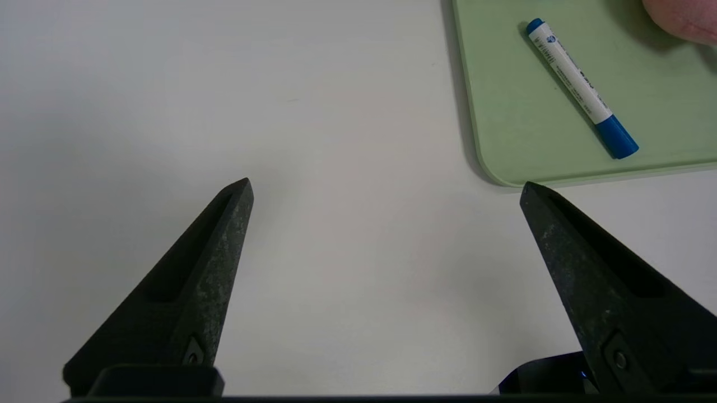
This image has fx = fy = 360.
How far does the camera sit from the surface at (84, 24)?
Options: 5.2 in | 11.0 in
11.0 in
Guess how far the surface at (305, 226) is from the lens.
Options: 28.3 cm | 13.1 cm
28.3 cm
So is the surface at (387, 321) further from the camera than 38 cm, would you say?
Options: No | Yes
No
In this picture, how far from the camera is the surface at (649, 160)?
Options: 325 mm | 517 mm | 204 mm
325 mm
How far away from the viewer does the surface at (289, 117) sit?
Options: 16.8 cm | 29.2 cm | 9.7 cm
29.2 cm
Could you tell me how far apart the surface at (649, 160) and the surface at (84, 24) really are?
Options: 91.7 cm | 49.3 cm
49.3 cm
